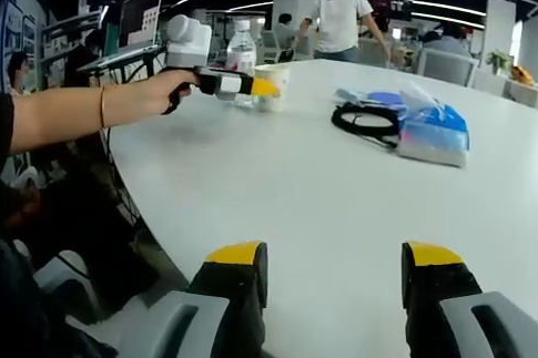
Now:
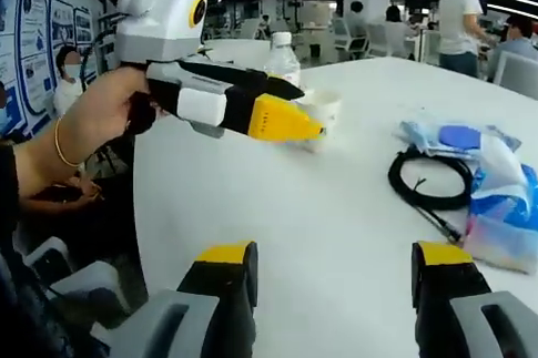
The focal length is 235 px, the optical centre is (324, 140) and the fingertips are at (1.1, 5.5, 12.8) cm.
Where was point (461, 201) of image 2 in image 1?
[392, 131]
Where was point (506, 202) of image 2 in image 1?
[424, 112]
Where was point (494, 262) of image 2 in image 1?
[428, 159]
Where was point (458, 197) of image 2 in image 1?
[389, 128]
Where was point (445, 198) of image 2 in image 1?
[379, 128]
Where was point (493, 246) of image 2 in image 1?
[423, 145]
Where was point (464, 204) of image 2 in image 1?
[395, 132]
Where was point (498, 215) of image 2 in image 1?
[419, 119]
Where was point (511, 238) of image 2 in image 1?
[435, 136]
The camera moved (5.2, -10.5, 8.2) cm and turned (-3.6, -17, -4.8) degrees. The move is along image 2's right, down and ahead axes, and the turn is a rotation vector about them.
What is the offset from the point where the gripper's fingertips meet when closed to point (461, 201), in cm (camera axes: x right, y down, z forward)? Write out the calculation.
Same point in image 1: (392, 131)
Lens distortion: too large to triangulate
Depth ~ 25.3 cm
Right of the camera ~ 17.2 cm
Down from the camera ~ 7.8 cm
Offset = (right, down, depth) - fingertips = (17.2, 7.8, 25.3) - (1.1, 5.5, 12.8) = (16.1, 2.3, 12.5) cm
Between the fingers? no
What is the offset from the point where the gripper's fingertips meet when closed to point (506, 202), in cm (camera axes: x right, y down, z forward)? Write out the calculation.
Same point in image 1: (424, 112)
Lens distortion: too large to triangulate
Depth ~ 17.6 cm
Right of the camera ~ 18.0 cm
Down from the camera ~ 6.2 cm
Offset = (right, down, depth) - fingertips = (18.0, 6.2, 17.6) - (1.1, 5.5, 12.8) = (16.9, 0.7, 4.8) cm
Between the fingers? no
